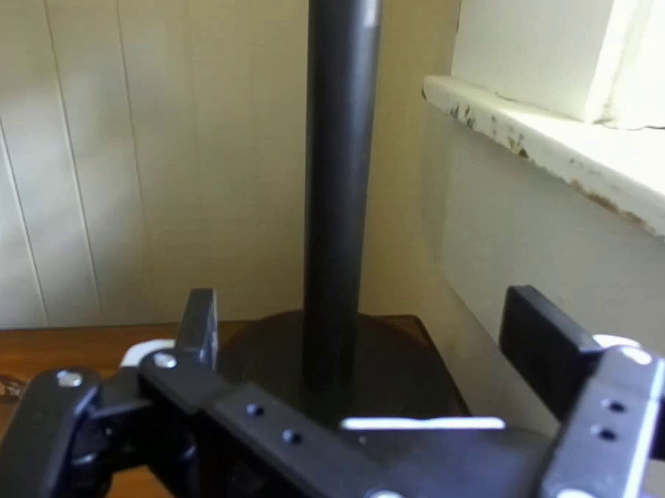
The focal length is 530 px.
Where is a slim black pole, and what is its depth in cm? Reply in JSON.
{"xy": [344, 25], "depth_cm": 22.5}
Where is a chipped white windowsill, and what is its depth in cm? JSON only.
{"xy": [648, 172], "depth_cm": 21.8}
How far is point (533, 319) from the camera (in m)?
0.142
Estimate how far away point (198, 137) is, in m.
0.705
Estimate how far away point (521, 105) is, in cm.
31.8
